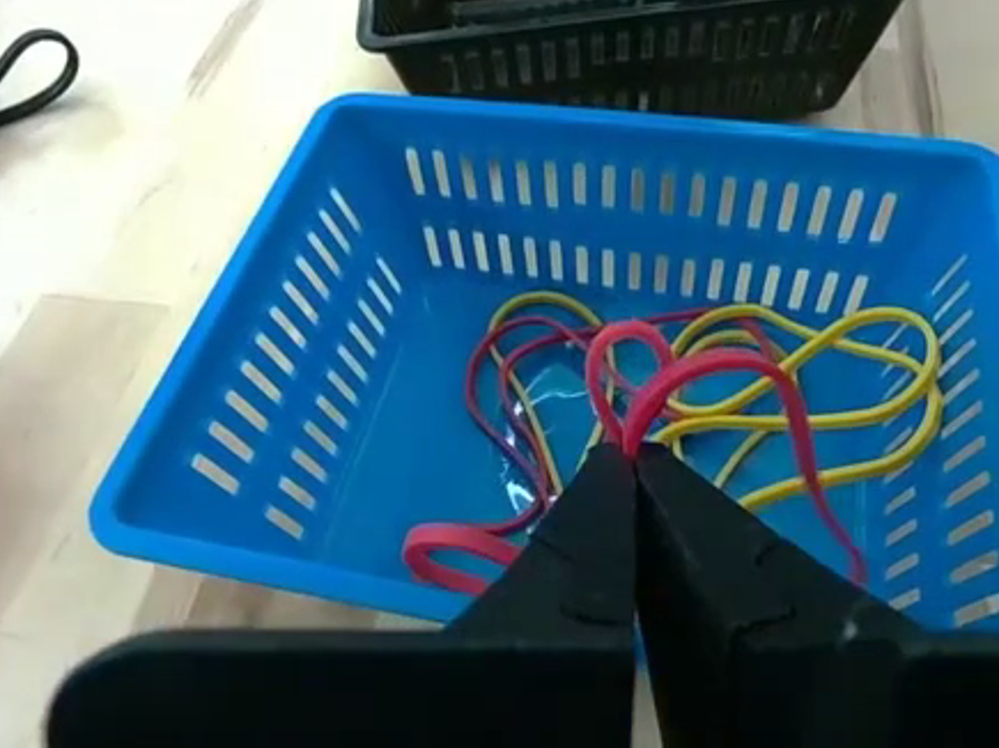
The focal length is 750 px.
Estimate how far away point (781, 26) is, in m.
0.206
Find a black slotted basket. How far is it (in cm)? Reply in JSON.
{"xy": [687, 17], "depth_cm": 19.9}
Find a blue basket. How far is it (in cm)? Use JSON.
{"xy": [448, 205], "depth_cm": 19.0}
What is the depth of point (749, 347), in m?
0.193
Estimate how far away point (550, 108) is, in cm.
16.9
